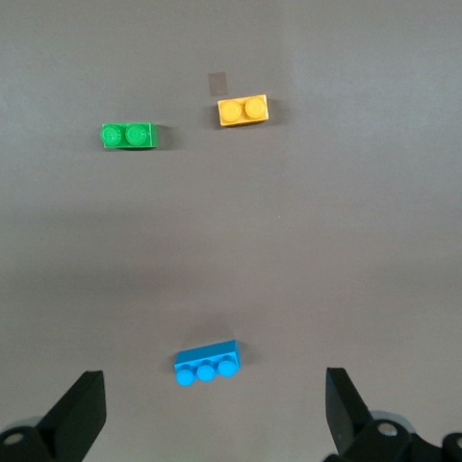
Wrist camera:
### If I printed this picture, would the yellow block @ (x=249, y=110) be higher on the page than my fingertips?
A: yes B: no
A

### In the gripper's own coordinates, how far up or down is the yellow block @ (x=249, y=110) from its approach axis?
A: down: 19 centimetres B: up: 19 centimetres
B

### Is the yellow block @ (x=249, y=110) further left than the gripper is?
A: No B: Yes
A

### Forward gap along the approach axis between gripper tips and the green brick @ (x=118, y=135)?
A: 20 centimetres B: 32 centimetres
B

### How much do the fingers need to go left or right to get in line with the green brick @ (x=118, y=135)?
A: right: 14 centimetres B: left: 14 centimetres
B

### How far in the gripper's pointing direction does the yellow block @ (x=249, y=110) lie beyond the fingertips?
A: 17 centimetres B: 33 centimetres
B

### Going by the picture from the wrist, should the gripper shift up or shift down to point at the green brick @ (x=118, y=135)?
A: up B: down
A

